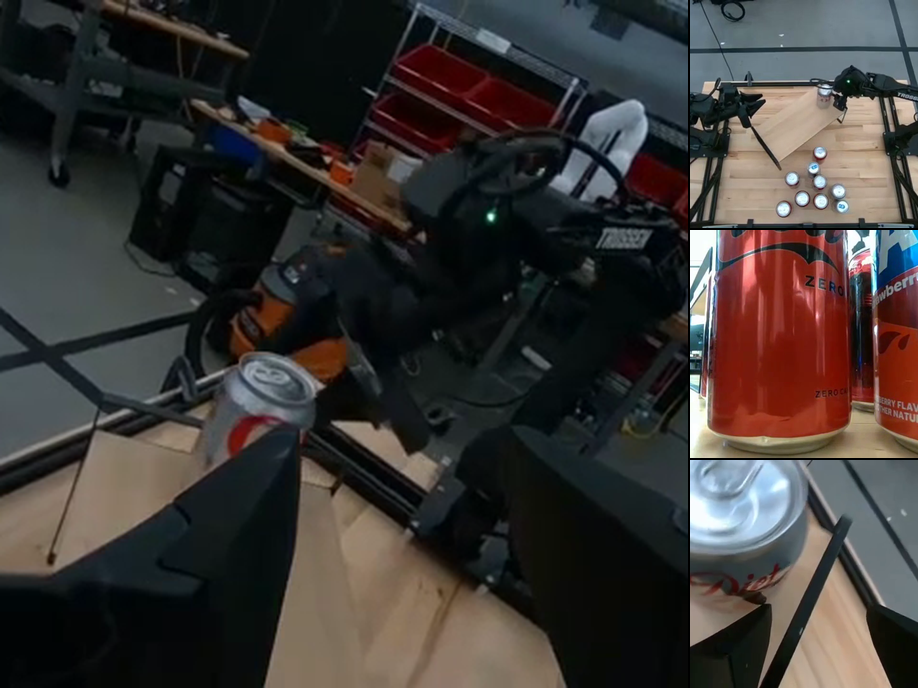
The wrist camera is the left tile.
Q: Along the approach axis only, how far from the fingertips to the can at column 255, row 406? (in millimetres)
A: 247 millimetres.
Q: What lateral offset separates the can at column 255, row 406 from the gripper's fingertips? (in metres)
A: Left by 0.069 metres.
